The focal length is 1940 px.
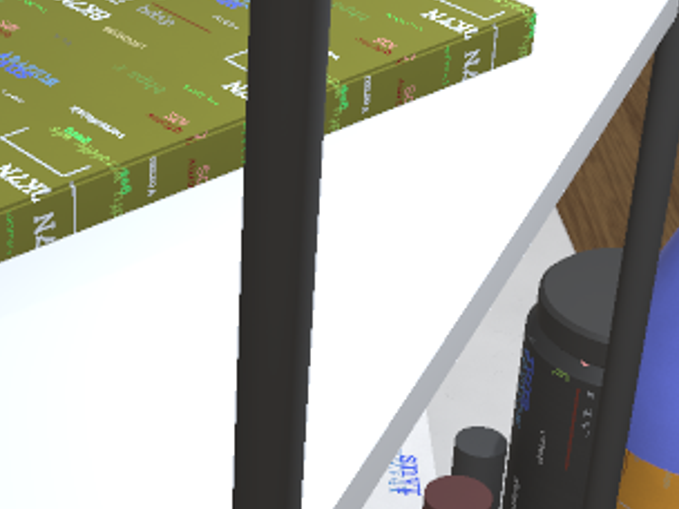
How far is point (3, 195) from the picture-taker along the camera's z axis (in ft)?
1.407

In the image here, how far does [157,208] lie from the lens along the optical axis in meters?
0.454

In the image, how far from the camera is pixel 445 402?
38.20 inches

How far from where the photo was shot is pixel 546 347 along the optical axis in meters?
0.802

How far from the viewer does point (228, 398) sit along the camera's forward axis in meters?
0.389

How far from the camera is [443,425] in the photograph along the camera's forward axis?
954 mm
